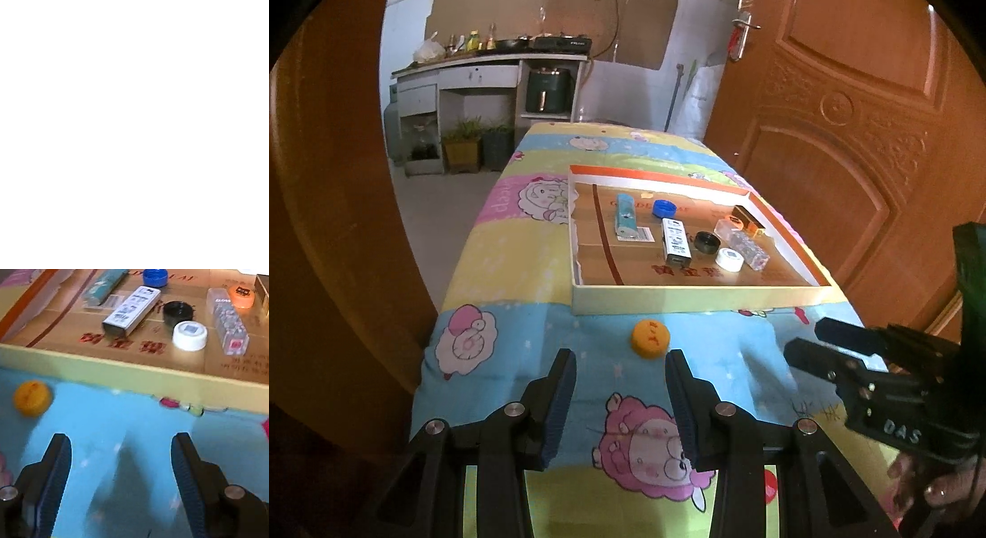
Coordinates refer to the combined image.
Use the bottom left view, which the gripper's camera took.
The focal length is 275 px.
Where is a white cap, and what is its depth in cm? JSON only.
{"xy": [189, 334], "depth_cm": 22.7}
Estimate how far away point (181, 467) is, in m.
0.104
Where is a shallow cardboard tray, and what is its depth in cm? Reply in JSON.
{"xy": [152, 375], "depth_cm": 19.1}
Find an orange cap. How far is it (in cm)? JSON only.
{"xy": [241, 296], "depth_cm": 26.6}
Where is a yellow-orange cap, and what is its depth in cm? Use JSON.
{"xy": [32, 398], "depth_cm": 20.6}
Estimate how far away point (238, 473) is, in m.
0.164
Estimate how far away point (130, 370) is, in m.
0.193
